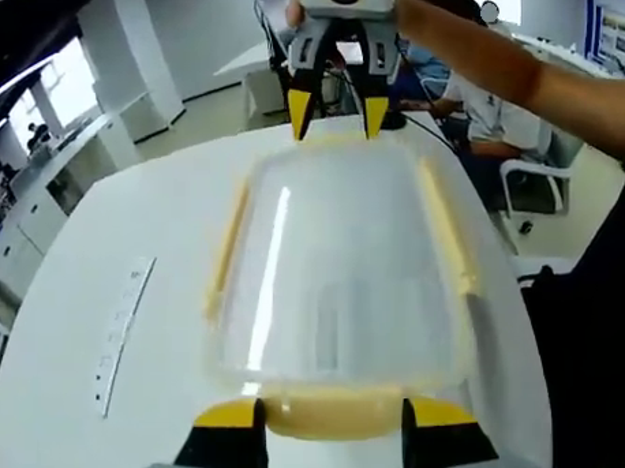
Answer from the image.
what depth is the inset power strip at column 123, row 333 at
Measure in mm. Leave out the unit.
371
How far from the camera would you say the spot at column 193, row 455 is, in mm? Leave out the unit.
61
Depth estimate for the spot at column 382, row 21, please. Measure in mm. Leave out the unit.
208
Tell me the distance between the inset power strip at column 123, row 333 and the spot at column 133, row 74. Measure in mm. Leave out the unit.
4093
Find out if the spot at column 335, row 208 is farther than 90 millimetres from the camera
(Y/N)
Y
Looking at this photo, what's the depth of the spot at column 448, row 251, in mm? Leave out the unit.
172
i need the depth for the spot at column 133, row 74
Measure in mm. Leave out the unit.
2911
